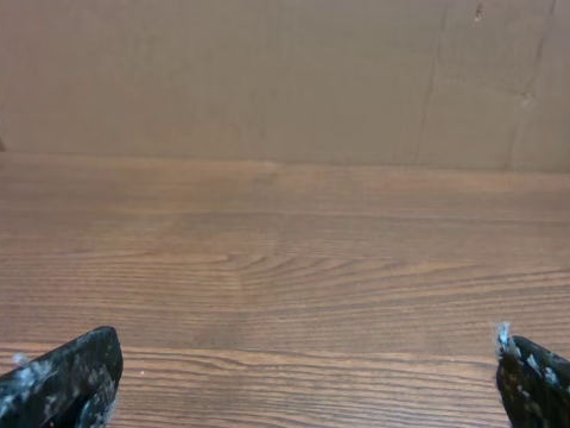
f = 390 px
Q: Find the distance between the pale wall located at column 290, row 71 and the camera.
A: Maybe 55.9 centimetres.
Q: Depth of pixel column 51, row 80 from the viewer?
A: Estimated at 60.1 centimetres.
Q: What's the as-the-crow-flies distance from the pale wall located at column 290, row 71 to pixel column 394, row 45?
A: ~15.2 centimetres
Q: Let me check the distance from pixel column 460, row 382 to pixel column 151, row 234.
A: About 34.1 centimetres, straight-line.
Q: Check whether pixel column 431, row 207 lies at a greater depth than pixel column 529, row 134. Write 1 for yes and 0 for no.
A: 0
